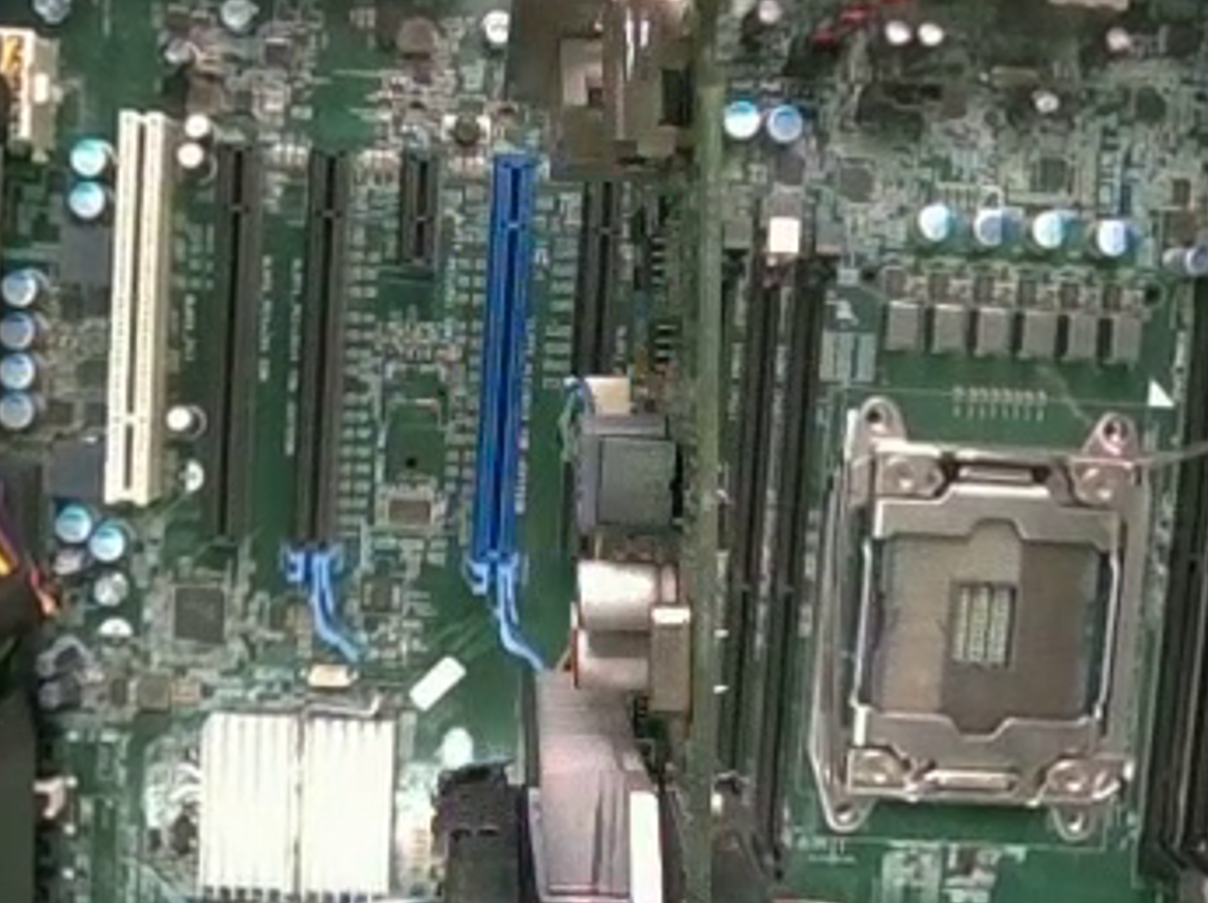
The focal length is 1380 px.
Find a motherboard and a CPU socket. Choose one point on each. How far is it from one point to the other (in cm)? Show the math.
Motherboard: at (348, 414), depth ≈ 31.6 cm
CPU socket: at (978, 565), depth ≈ 32.0 cm
Difference in the image plane ≈ 15.0 cm
Depth difference = 32.0 − 31.6 = 0.4 cm
Distance = √(difference in the image plane² + depth difference²) = √(15.0² + 0.4²) = 15.0 cm
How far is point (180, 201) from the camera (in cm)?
31.1
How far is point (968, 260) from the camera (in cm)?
31.7
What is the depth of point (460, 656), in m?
0.321
